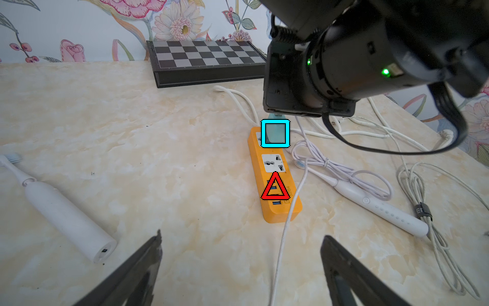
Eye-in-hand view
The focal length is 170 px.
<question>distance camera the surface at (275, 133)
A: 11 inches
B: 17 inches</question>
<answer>A</answer>
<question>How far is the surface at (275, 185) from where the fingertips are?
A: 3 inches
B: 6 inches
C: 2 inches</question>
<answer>B</answer>
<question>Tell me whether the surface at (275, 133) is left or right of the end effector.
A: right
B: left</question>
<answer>A</answer>
